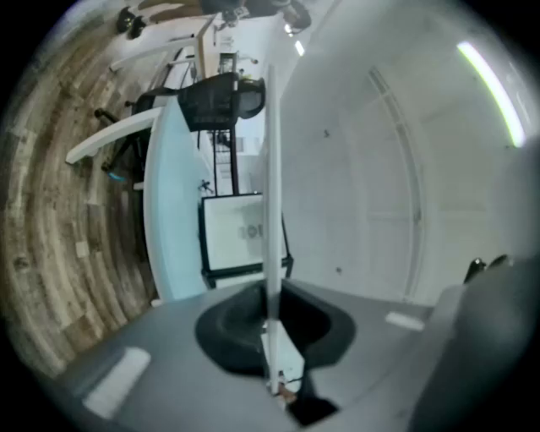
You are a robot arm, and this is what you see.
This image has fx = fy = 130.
Query: the spot at <246, 167> or the spot at <286, 254> nearer to camera
Result: The spot at <286, 254>
Query: the spot at <240, 272> or the spot at <196, 281> nearer to camera
Result: The spot at <196, 281>
Query: the spot at <200, 179> or the spot at <216, 120> nearer to camera
Result: The spot at <216, 120>
